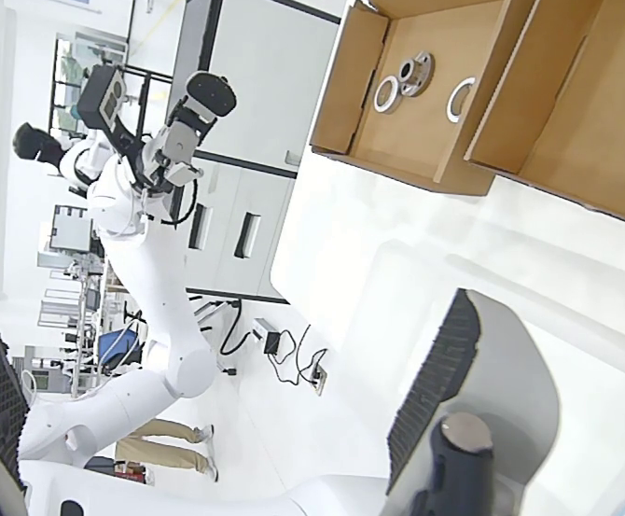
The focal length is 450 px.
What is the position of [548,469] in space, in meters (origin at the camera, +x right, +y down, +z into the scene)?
(0.206, 0.185, 0.400)

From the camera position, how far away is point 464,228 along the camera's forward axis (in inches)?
21.31

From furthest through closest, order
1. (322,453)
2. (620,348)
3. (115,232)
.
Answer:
(322,453) > (115,232) > (620,348)

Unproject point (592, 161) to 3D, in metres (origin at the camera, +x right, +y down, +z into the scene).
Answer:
(0.237, -0.081, 0.426)

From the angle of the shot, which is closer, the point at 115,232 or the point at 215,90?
the point at 215,90

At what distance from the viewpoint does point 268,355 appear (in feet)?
9.18

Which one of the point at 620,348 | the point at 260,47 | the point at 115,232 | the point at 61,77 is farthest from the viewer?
the point at 61,77

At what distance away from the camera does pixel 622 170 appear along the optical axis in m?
0.40

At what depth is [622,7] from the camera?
1.391ft

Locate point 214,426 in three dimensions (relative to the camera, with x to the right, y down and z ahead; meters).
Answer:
(-0.835, 1.397, 3.496)

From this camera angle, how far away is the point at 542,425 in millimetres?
83

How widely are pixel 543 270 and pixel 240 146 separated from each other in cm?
77.3

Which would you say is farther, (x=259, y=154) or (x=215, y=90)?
(x=259, y=154)

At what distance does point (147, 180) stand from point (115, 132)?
2.68 inches

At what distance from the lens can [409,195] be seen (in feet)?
2.07

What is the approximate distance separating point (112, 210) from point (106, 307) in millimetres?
3282

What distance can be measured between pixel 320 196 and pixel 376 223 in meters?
0.19

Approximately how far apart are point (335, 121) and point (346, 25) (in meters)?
0.14

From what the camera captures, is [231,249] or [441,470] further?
[231,249]

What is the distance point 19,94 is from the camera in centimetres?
481.1

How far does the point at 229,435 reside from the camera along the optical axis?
3200 millimetres

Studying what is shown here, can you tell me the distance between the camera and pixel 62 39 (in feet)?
15.90

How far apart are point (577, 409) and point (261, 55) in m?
0.93
